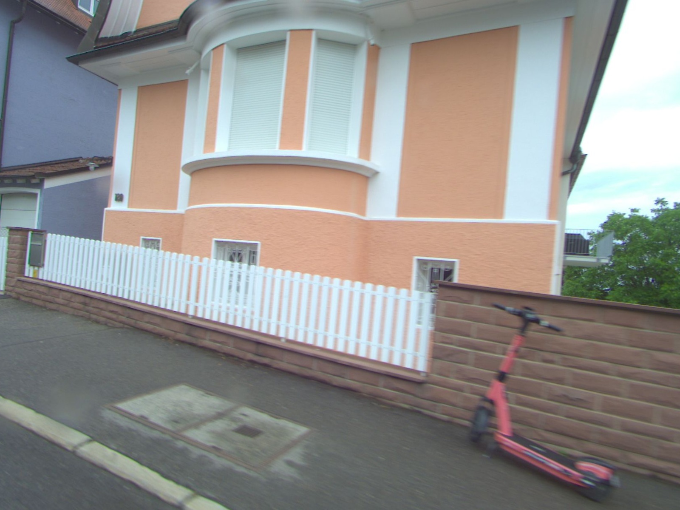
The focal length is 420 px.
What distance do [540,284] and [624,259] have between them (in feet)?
67.5

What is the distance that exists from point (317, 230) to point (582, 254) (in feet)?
47.0

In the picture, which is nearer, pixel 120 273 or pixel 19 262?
pixel 120 273

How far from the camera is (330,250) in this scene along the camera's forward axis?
642 cm

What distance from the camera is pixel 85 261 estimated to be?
6.79 m

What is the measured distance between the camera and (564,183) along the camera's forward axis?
5.70 metres

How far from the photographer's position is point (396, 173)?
6.71m

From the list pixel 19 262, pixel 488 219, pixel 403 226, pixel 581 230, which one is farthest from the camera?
pixel 581 230

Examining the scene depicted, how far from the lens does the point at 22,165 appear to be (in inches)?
507

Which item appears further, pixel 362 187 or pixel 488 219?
pixel 362 187

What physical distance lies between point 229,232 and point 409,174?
2982 millimetres

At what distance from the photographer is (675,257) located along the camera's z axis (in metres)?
22.1

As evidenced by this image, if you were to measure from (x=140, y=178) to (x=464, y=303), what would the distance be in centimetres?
776

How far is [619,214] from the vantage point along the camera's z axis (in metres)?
26.2

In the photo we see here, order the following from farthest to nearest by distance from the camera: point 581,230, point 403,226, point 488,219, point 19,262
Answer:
1. point 581,230
2. point 19,262
3. point 403,226
4. point 488,219

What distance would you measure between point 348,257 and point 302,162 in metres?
1.56

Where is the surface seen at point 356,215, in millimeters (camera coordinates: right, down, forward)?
(253, -598, 6622)

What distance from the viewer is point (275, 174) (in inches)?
257

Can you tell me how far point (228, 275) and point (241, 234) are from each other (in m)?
1.17

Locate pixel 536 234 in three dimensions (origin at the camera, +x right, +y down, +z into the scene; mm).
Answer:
(2645, -259, 5811)

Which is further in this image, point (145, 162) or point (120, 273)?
point (145, 162)

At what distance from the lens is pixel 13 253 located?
748 centimetres

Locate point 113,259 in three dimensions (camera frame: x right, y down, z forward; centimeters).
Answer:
(-360, 8, 649)
